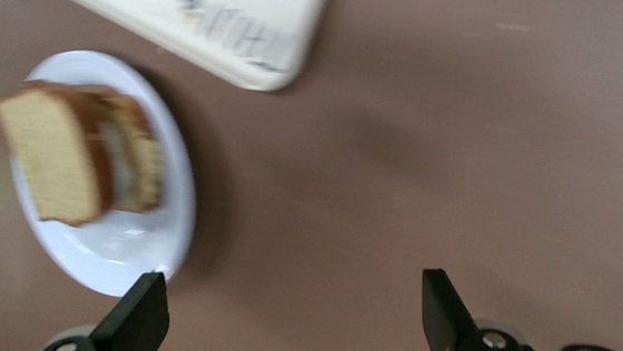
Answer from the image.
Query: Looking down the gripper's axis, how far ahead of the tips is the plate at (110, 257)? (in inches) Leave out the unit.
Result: 8.7
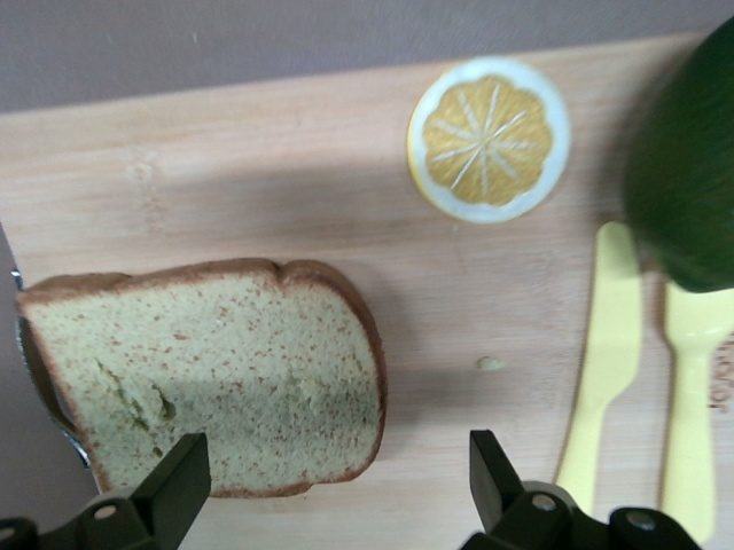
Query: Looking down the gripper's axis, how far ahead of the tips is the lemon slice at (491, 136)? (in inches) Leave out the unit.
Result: 0.4
